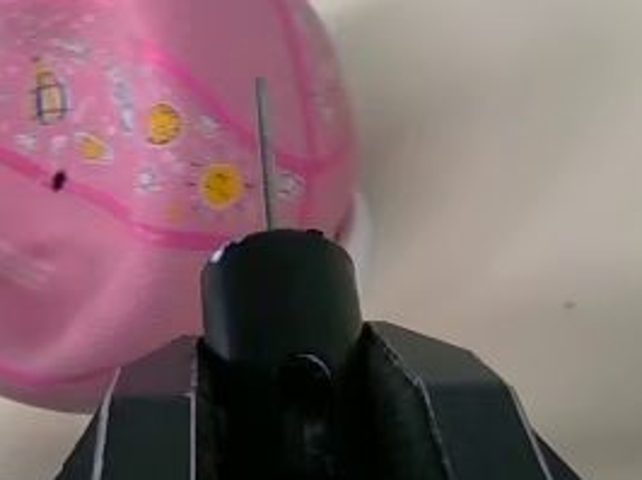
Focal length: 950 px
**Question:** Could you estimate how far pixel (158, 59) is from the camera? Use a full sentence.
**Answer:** Along the camera's viewing axis, pixel (158, 59) is 9.2 inches out.

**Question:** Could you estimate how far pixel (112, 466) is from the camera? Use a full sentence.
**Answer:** Along the camera's viewing axis, pixel (112, 466) is 2.7 inches out.

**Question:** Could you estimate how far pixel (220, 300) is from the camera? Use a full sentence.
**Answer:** Along the camera's viewing axis, pixel (220, 300) is 3.9 inches out.

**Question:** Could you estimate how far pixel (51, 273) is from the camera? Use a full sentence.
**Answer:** Along the camera's viewing axis, pixel (51, 273) is 10.3 inches out.

